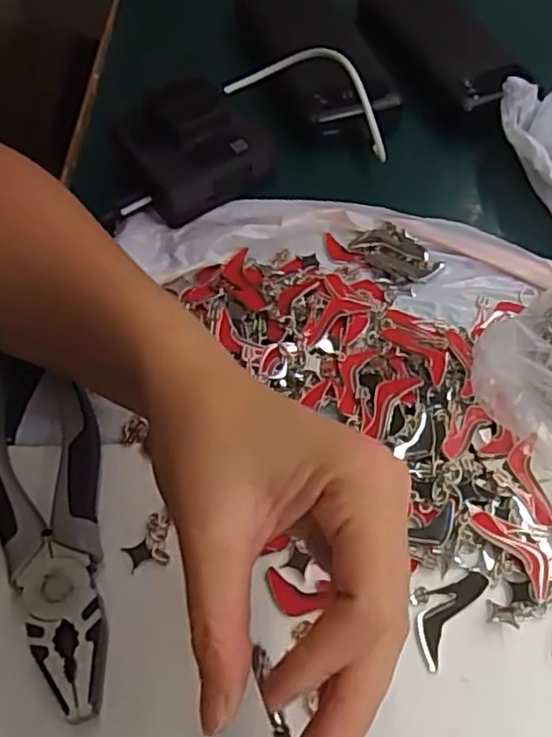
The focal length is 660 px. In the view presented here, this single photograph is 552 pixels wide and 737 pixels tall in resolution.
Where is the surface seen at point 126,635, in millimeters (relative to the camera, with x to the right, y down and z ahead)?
(-65, 119, 303)

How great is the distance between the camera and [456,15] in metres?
0.461

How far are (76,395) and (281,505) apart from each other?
170 millimetres

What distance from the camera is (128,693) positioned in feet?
0.977

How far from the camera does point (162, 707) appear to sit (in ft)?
0.971

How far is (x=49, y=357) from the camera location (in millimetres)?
320

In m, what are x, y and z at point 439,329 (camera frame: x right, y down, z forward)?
(0.093, -0.022, 0.366)

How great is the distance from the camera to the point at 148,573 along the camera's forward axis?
0.305 meters

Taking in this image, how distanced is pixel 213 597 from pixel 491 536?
0.155 metres

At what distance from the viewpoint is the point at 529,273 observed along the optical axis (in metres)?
0.384

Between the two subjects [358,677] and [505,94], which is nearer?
[358,677]

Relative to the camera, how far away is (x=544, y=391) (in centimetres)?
33.3

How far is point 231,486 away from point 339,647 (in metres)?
0.056

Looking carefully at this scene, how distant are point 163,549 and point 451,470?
13.9cm

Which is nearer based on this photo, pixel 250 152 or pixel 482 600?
pixel 482 600

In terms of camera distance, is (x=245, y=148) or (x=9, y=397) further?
(x=245, y=148)

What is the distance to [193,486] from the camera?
20.5 centimetres

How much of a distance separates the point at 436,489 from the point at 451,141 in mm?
264

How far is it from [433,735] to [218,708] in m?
0.118

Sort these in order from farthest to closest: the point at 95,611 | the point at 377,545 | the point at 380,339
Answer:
the point at 380,339
the point at 95,611
the point at 377,545

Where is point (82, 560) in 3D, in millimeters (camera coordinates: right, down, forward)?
(-81, 82, 293)

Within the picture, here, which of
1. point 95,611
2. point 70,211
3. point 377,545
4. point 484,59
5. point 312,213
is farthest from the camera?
point 484,59

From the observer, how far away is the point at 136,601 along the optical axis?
0.305 m
